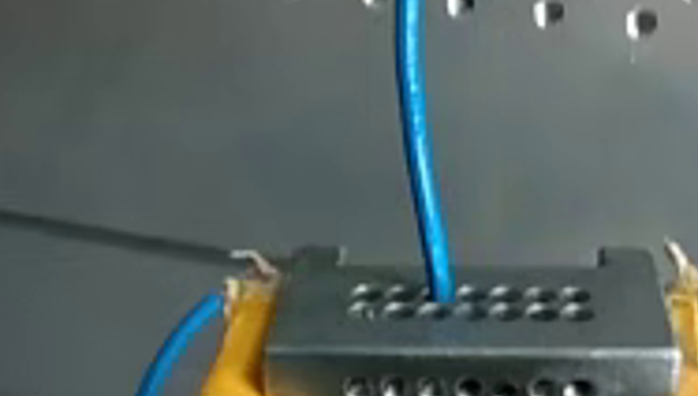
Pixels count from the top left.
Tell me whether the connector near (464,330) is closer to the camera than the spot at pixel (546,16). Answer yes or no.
Yes

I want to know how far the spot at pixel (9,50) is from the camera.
299 mm

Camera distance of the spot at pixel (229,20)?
273 mm

